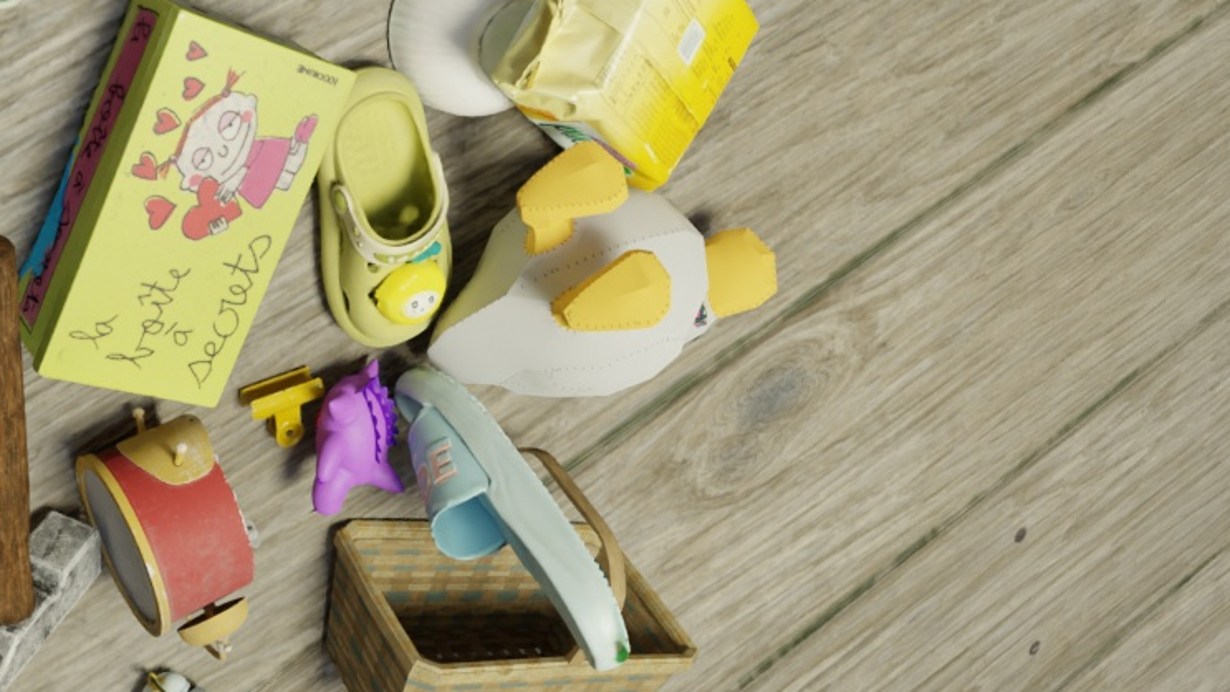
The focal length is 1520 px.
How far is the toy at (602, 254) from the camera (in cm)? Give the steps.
Edge pixels: (531, 175), (764, 303)
Physical span across the view ≈ 17.7 cm
Apparent span = √((764 - 531)² + (303 - 175)²) = 266 px
Depth = focal length · physical span / apparent span = 1520 · 17.7 / 266 = 101.1 cm
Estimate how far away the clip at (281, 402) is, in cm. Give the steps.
Edge pixels: (243, 386), (299, 442)
Physical span across the view ≈ 5.2 cm
Apparent span = √((299 - 243)² + (442 - 386)²) = 79 px
Depth = focal length · physical span / apparent span = 1520 · 5.2 / 79 = 100.1 cm
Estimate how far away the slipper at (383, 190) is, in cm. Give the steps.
Edge pixels: (374, 66), (390, 347)
Physical span across the view ≈ 17.7 cm
Apparent span = √((390 - 374)² + (347 - 66)²) = 281 px
Depth = focal length · physical span / apparent span = 1520 · 17.7 / 281 = 95.7 cm
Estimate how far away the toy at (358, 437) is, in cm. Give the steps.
Edge pixels: (371, 359), (384, 491)
Physical span across the view ≈ 8.7 cm
Apparent span = √((384 - 371)² + (491 - 359)²) = 133 px
Depth = focal length · physical span / apparent span = 1520 · 8.7 / 133 = 99.4 cm
